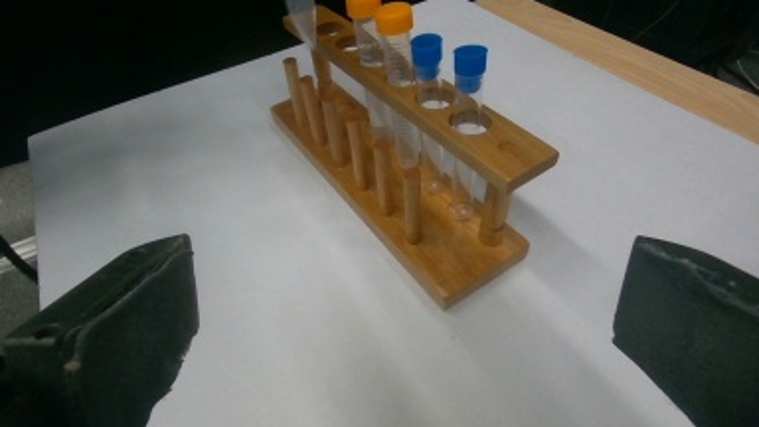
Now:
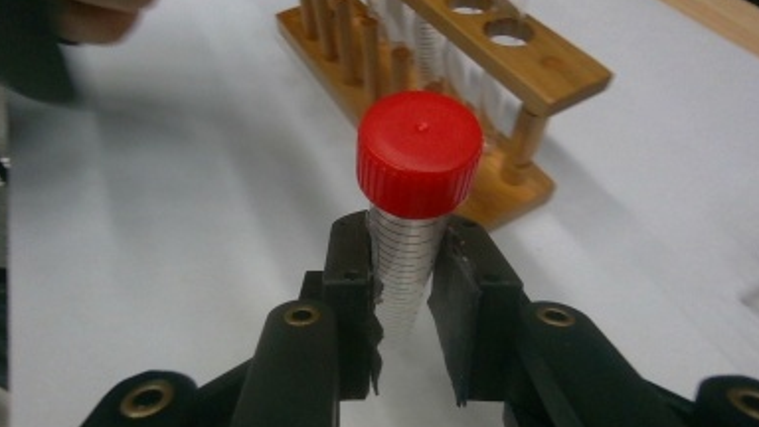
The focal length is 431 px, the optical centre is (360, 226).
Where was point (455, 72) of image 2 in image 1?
[431, 152]
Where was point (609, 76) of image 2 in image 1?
[556, 154]
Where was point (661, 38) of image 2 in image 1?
[609, 102]
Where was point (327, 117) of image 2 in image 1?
[322, 196]
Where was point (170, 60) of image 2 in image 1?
[179, 154]
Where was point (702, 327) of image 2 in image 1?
hidden
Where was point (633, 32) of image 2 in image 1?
[585, 99]
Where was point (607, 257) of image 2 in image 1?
[582, 304]
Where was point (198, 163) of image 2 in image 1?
[210, 246]
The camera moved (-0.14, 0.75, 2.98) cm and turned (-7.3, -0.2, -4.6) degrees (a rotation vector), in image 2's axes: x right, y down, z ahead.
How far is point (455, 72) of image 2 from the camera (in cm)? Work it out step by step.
In image 1: (431, 152)
Lens distortion: small
Without the rotation = (431, 152) rotated by (7.3, 0.2, 4.6) degrees = (443, 100)
Disparity in y = 100 - 72 = 28 px
Pixels from centre = 100 - 226 = -126 px
Depth = (focal length * move down - pixels from centre * move ahead) / disparity = (431 * 0.75 - (-126) * 2.98) / 28 = (323.25 - (-375.48)) / 28 = 698.73 / 28 = 25.0 cm
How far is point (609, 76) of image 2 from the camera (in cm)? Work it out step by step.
In image 1: (556, 154)
Lens distortion: small
Without the rotation = (556, 154) rotated by (7.3, 0.2, 4.6) degrees = (571, 113)
Disparity in x = 571 - 609 = -38 px
Pixels from centre = 571 - 360 = 211 px
Depth = (focal length * move right - pixels from centre * move ahead) / disparity = (431 * (-0.14) - 211 * 2.98) / (-38) = (-60.34 - 628.78) / (-38) = -689.12 / (-38) = 18.1 cm
